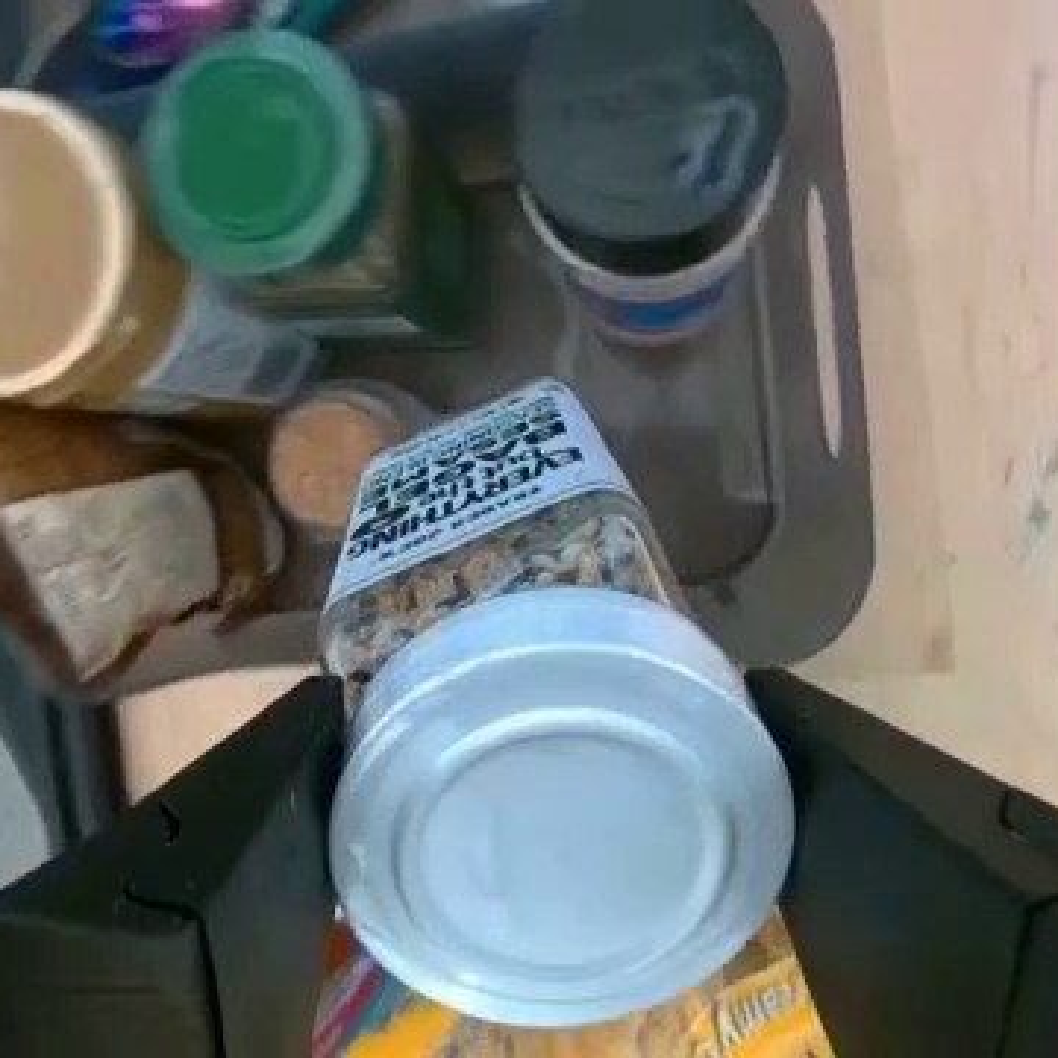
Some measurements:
what depth is the seasoning jar @ <307, 201> at roughly 17.8 centimetres
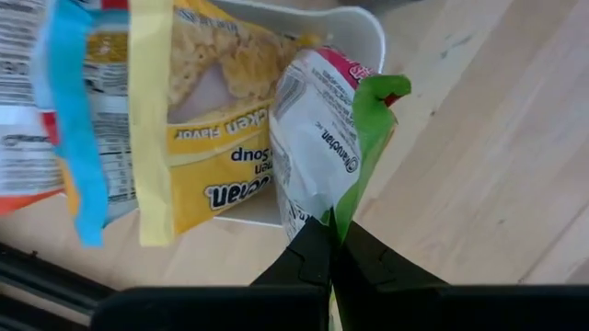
what depth is the packet @ <332, 118> at roughly 9.7 centimetres
